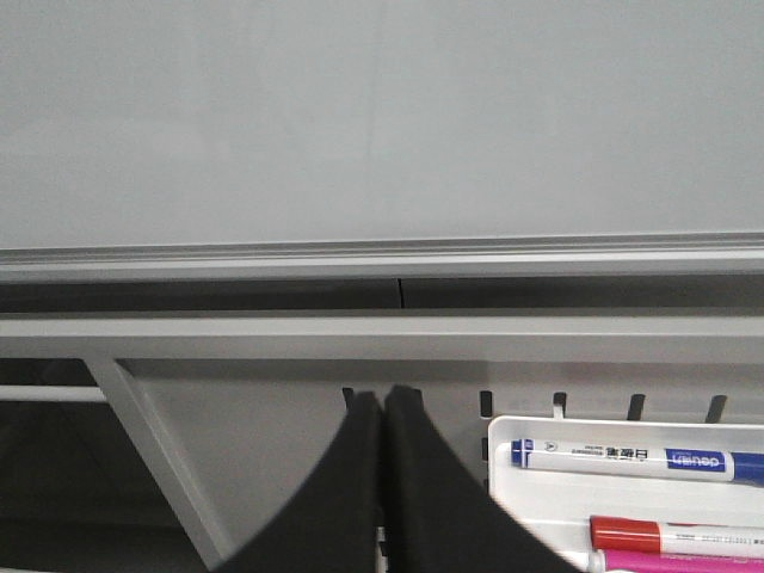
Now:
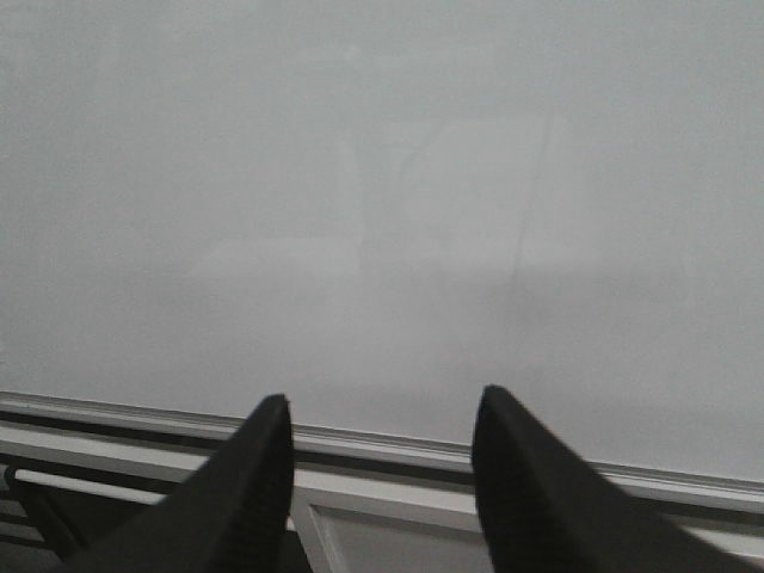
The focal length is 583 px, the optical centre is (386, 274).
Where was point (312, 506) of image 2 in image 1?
[118, 362]
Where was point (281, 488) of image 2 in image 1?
on the gripper
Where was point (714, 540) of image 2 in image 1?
[569, 326]
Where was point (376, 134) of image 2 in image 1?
out of view
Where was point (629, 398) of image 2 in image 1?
[467, 138]
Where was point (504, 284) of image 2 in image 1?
out of view
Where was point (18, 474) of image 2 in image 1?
out of view
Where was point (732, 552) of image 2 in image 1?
[588, 335]
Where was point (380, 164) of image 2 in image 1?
out of view
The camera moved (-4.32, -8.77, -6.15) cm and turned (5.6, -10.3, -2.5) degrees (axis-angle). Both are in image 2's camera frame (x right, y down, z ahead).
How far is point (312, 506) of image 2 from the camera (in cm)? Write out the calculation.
Match in image 1: (118, 362)
Lens distortion: small
Without the rotation = (118, 362) rotated by (-5.6, 10.3, 2.5) degrees = (228, 405)
Shift in y = 405 - 506 = -101 px
Pixels from centre = 405 - 274 = 131 px
Depth = (focal length · move down - pixels from centre · move ahead) / shift = (583 · (-8.77) - 131 · (-6.15)) / (-101) = (-5112.91 - (-805.65)) / (-101) = -4307.26 / (-101) = 42.6 cm
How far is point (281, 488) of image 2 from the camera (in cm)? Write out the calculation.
Match in image 1: it moves with the camera, so can't triangulate
Estimated depth ≈ 10.2 cm
